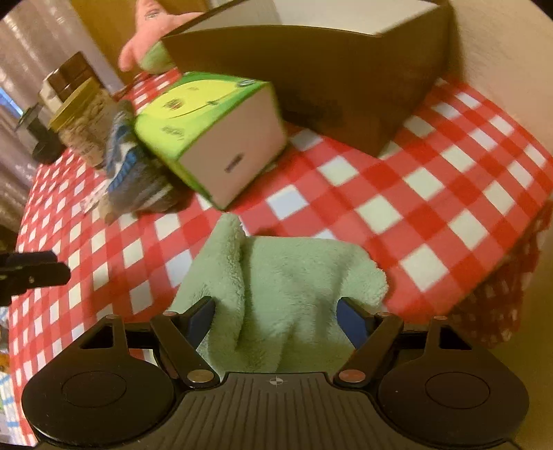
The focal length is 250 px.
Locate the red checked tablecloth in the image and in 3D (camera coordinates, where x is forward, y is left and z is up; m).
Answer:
(431, 193), at (0.186, -0.131, 0.039)

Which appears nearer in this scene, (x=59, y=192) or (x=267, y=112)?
(x=267, y=112)

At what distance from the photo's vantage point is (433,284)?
0.16 meters

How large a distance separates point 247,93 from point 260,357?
7.10 inches

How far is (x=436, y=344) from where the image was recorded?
0.07m

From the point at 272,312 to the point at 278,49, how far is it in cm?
20.5

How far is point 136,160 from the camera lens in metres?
0.21

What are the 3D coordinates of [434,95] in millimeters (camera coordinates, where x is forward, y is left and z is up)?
(238, -197, 178)

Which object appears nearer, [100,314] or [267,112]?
[267,112]

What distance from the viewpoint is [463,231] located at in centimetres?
16.5

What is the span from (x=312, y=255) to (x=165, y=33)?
0.58 meters

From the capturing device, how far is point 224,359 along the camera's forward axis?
0.12 meters

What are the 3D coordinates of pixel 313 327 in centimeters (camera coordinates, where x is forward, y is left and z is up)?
(13.3, -2.1, -4.7)

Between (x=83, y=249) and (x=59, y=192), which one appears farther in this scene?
(x=59, y=192)

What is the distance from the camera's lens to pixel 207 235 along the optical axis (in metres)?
0.23

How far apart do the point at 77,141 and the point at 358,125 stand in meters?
0.36

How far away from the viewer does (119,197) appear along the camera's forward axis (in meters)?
0.24

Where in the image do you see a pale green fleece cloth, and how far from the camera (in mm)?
[286, 277], 143 mm

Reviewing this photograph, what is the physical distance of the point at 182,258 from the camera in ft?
0.74
